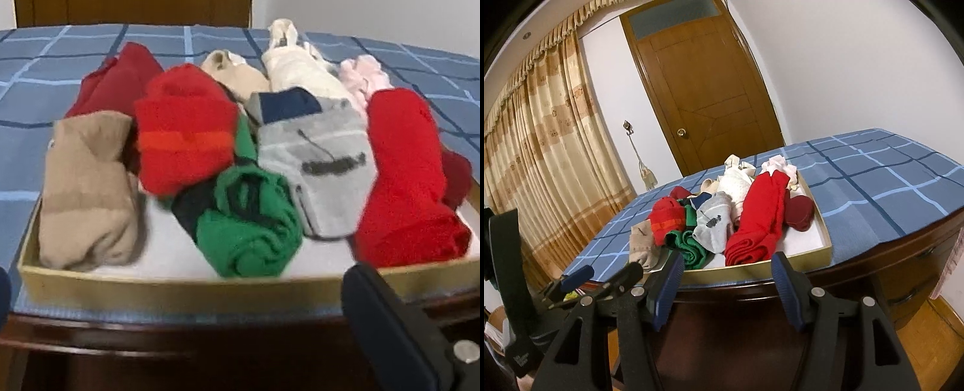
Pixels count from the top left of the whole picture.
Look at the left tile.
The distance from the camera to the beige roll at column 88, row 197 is 18.5 cm.
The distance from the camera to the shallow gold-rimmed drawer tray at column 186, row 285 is 17.2 cm.
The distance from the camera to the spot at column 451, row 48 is 78.9 cm.
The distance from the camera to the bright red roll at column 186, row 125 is 20.6 cm.
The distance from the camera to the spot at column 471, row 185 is 27.2 cm.
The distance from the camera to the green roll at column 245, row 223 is 19.8 cm.
